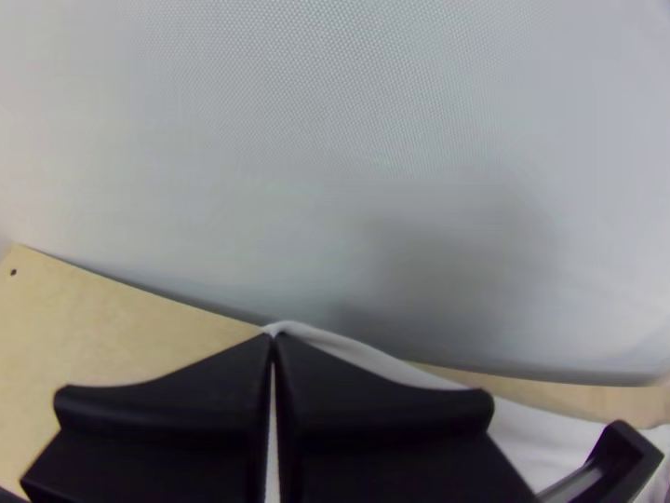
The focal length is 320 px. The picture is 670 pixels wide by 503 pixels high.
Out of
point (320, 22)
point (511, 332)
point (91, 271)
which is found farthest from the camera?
point (511, 332)

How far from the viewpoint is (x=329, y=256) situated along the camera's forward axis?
174mm

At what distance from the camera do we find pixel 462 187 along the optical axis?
0.135 m

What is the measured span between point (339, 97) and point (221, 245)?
0.351 feet

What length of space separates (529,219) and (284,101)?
13.1 centimetres

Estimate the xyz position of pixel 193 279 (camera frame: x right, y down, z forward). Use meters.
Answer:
(-0.093, 0.019, 0.198)

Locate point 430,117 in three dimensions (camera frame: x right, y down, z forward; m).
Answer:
(0.038, -0.050, 0.112)

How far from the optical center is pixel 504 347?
0.791ft

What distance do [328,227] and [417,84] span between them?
0.266ft

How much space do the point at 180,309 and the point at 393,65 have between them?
0.187 m

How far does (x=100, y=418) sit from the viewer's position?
0.031 meters

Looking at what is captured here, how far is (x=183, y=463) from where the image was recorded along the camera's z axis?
0.033 m

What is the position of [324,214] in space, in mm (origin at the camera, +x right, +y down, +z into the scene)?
(-5, -17, 152)

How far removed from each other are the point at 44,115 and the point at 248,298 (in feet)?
0.565

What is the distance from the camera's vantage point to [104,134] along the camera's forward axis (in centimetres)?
11.6

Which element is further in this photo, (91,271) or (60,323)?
(91,271)

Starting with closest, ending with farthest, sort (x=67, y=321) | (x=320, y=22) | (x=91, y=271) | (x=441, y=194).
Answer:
(x=320, y=22) → (x=441, y=194) → (x=67, y=321) → (x=91, y=271)

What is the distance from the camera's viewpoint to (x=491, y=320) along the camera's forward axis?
21.3cm

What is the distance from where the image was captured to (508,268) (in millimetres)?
173

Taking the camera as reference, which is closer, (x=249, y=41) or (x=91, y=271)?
(x=249, y=41)

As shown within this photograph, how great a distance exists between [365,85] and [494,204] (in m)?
0.083

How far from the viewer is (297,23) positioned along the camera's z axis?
87 mm

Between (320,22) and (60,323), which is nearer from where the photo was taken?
(320,22)
